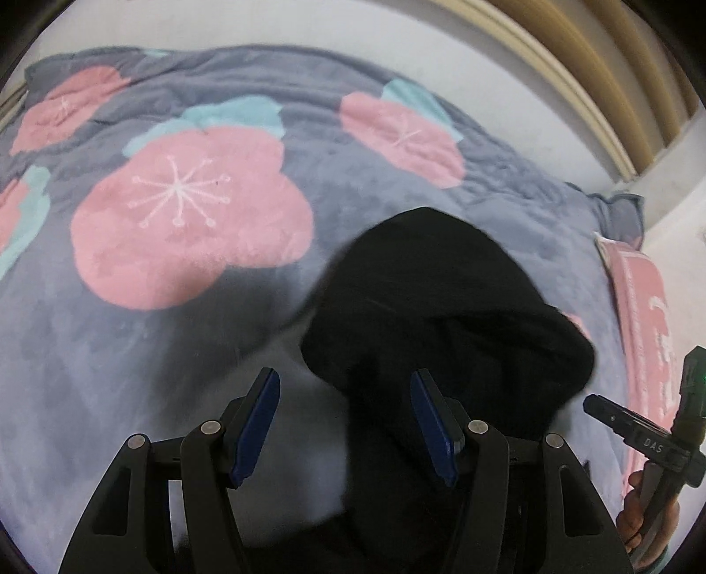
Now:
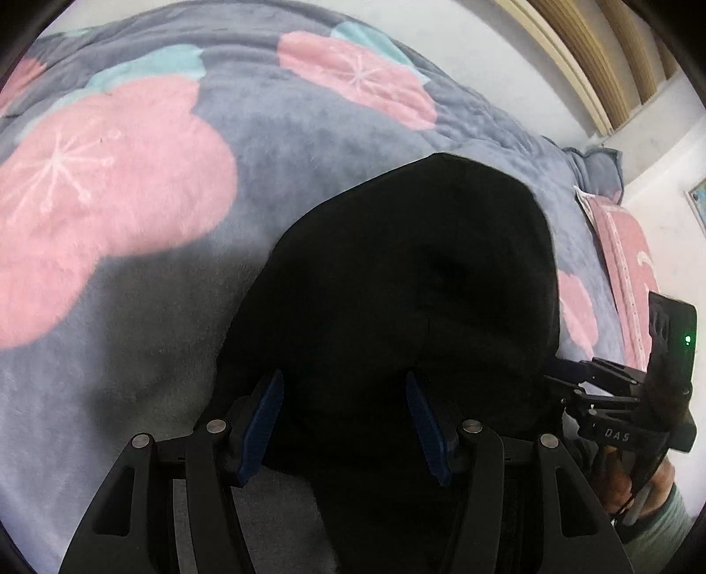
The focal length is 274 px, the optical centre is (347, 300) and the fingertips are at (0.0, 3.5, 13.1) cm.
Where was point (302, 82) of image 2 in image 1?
[358, 148]
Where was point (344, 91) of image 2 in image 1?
[390, 155]
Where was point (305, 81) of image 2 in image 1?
[360, 145]
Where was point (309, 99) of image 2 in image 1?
[363, 168]
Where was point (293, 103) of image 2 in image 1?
[352, 171]
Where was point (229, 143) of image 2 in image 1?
[309, 201]
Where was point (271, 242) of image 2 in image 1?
[333, 272]
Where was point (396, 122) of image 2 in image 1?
[428, 184]
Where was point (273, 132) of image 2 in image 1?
[338, 195]
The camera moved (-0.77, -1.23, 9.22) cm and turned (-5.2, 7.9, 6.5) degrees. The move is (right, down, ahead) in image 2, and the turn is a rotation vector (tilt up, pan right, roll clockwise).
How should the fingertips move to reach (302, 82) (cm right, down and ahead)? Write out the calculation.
Match in image 1: (358, 148)
Lens distortion: too large to triangulate
Estimated depth ≈ 19.5 cm
Right of the camera ≈ -4.3 cm
Down from the camera ≈ -20.6 cm
From the fingertips = (right, down, depth) - fingertips = (-4.3, -20.6, 19.5) - (0.0, 3.5, 13.1) = (-4.3, -24.1, 6.4) cm
Would the fingertips close on that exact spot? no
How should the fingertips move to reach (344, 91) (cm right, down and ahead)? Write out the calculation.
Match in image 1: (390, 155)
Lens distortion: too large to triangulate
Estimated depth ≈ 21.9 cm
Right of the camera ≈ -0.3 cm
Down from the camera ≈ -21.4 cm
From the fingertips = (right, down, depth) - fingertips = (-0.3, -21.4, 21.9) - (0.0, 3.5, 13.1) = (-0.3, -24.9, 8.8) cm
Would the fingertips close on that exact spot? no
